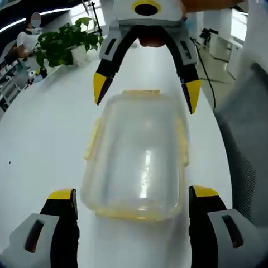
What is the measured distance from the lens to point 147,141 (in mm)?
216

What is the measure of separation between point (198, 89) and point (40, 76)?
0.903 meters

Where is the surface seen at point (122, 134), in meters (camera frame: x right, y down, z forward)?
(-0.021, 0.001, 0.232)

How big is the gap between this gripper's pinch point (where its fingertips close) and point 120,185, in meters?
0.063

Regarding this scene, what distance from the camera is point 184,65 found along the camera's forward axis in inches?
4.85

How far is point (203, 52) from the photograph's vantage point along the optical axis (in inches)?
103.36

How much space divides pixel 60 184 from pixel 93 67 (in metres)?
0.492

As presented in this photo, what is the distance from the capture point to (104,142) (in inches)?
8.88

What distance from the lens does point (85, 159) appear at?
0.208 meters

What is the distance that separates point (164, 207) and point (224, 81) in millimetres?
2580

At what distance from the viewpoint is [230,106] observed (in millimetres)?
199

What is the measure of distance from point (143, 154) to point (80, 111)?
20.3cm

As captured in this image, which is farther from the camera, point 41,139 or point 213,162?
point 41,139

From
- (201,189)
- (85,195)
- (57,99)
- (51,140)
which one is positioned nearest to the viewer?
(201,189)

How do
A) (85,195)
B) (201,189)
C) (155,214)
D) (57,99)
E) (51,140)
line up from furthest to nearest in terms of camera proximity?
1. (57,99)
2. (51,140)
3. (85,195)
4. (155,214)
5. (201,189)

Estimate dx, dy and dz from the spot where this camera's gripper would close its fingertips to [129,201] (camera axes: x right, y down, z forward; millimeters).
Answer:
(-2, 53, 36)

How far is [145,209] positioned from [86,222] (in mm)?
101

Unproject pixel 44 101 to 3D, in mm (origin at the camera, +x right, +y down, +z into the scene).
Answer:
(-365, -134, 368)

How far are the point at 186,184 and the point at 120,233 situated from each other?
131 millimetres

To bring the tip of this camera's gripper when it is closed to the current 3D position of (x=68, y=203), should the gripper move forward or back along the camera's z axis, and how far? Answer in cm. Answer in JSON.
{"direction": "back", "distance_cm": 5.2}

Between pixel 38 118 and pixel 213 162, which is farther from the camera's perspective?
pixel 38 118

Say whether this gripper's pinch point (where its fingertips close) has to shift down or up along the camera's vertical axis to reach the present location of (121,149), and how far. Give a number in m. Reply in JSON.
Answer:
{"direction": "up", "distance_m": 0.022}

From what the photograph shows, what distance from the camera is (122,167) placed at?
0.194m

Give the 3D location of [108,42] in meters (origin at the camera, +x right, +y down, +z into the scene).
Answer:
(-0.034, -0.125, 0.123)

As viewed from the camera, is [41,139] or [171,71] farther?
[171,71]

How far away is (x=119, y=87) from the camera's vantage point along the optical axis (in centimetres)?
32.5

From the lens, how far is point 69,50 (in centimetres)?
40.0
